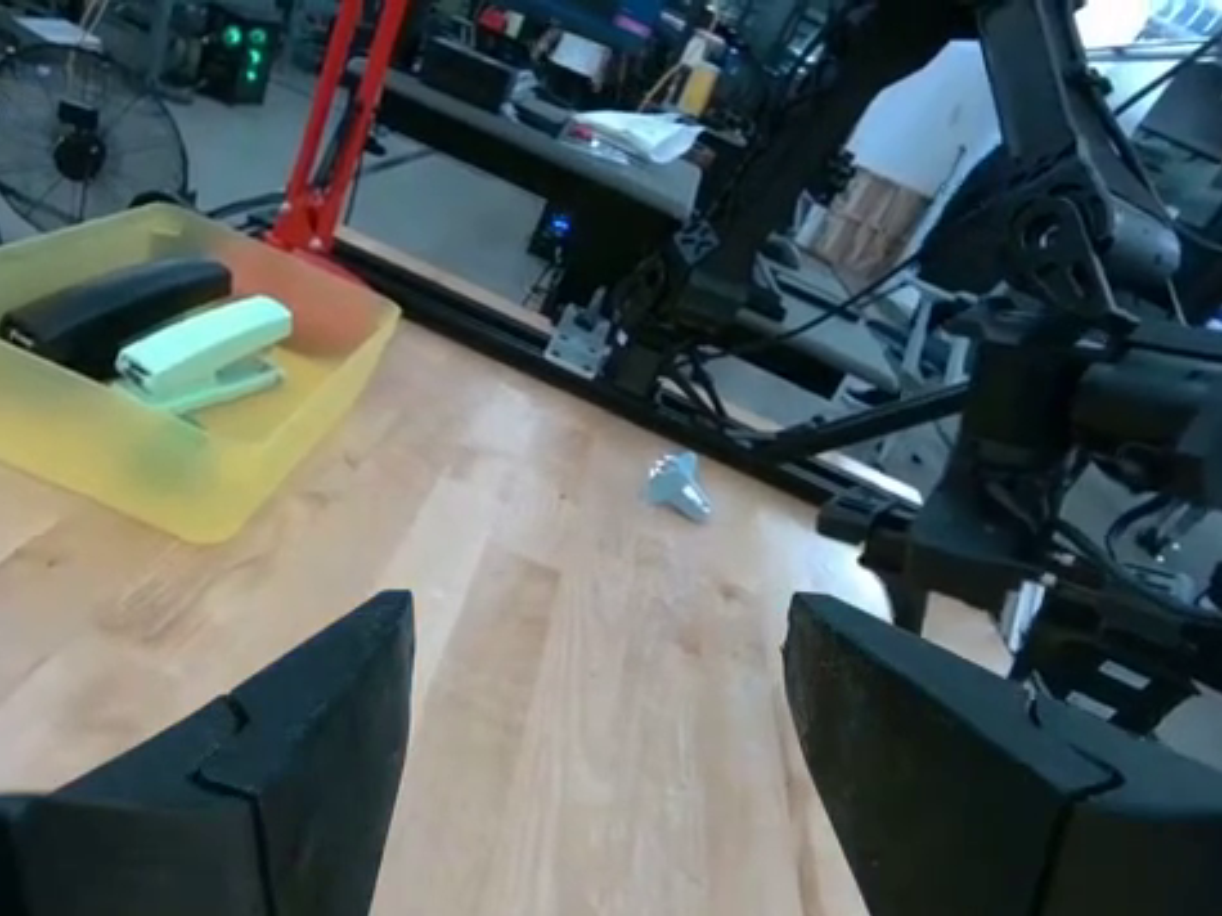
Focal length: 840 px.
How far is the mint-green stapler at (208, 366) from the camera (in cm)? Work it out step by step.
True span ≈ 5.3 cm
Edges: (192, 317), (220, 403)
Apparent span = sqrt((220 - 192)^2 + (403 - 317)^2) = 90 px
Depth = focal length * true span / apparent span = 840 * 5.3 / 90 = 49.5 cm
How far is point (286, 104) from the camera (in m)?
5.085
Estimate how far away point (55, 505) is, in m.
0.390
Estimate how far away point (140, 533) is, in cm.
39.7
